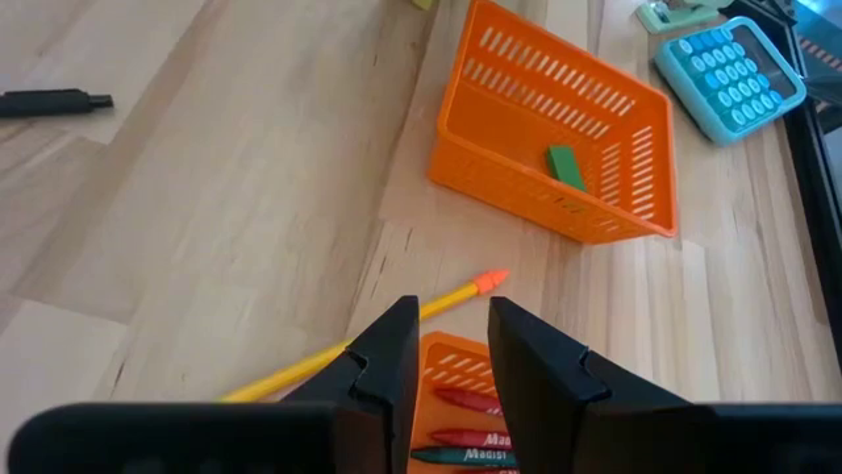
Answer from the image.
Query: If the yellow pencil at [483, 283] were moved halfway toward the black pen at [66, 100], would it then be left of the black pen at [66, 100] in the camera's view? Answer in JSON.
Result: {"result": "no"}
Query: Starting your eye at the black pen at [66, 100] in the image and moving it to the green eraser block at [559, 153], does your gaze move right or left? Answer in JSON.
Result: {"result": "right"}
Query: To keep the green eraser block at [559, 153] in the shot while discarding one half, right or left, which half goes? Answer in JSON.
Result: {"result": "left"}
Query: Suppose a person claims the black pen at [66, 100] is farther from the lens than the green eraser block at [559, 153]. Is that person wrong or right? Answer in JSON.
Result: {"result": "wrong"}
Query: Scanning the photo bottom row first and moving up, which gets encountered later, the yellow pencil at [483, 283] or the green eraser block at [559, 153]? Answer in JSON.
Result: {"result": "the green eraser block"}
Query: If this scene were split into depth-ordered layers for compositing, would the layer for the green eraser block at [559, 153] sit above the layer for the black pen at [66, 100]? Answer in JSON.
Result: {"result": "no"}
